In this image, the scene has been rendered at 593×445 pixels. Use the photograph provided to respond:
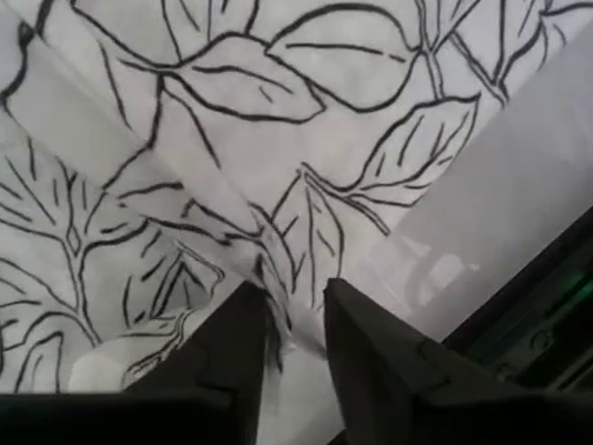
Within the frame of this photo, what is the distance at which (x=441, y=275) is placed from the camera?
0.190 metres

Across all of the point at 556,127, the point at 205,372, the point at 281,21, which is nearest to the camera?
the point at 205,372

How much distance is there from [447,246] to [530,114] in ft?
0.191

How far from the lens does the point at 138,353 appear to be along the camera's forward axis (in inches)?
4.98

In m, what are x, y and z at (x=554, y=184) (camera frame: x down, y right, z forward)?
(-0.016, 0.107, 0.199)

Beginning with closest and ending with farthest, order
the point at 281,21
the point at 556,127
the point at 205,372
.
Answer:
1. the point at 205,372
2. the point at 281,21
3. the point at 556,127

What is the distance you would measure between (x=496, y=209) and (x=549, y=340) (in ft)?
0.220

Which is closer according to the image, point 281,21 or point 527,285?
point 281,21

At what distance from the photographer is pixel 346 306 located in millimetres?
92

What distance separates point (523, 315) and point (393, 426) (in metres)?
0.153

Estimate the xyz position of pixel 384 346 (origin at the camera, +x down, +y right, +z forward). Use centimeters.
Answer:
(2.0, 1.4, 7.4)

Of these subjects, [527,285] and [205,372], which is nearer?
[205,372]

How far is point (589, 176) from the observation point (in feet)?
0.674

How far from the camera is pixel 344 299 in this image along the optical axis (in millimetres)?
94

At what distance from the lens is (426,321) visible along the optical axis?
0.643 feet

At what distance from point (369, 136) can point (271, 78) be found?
0.123 feet

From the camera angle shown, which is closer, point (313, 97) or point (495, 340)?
point (313, 97)

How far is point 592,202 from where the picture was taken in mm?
212

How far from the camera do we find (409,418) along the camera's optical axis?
0.066 metres

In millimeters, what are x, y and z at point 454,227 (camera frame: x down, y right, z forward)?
(2, 61, 183)

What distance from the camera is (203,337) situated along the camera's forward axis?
72mm

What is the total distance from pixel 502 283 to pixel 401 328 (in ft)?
0.482

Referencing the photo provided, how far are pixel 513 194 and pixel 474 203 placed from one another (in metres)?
0.020
